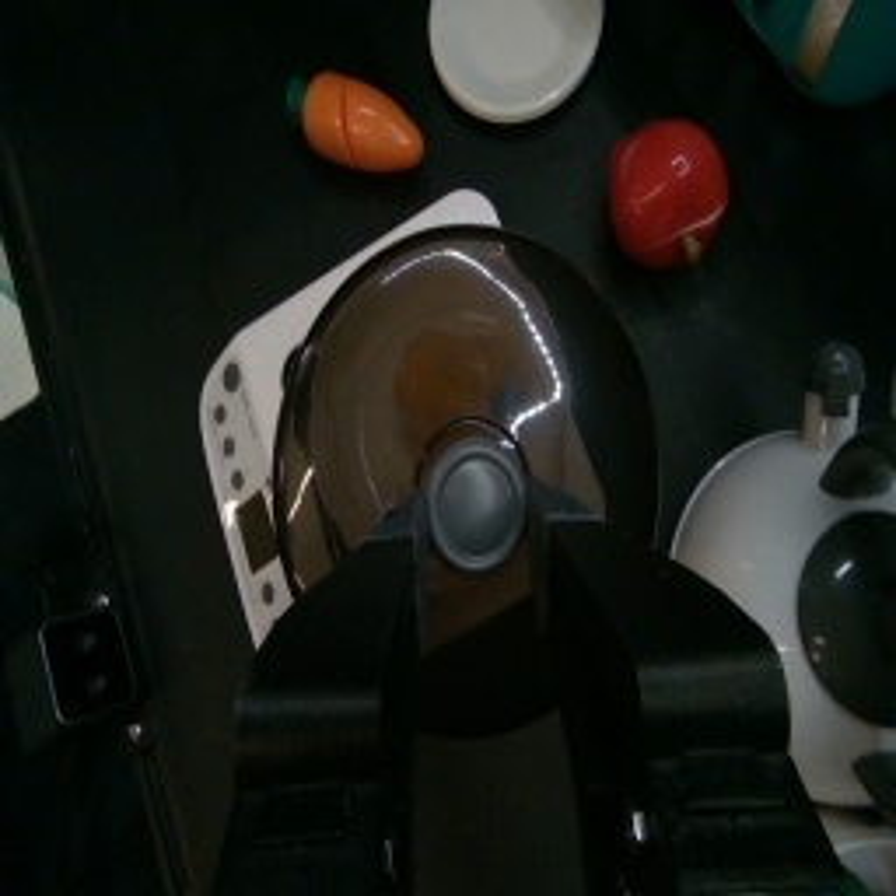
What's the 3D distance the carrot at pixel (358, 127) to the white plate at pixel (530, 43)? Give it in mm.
around 109 mm
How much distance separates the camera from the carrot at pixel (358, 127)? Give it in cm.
around 30.7 cm
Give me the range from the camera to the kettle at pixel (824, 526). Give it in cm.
around 20.6 cm
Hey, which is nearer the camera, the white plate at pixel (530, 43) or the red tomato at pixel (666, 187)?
the red tomato
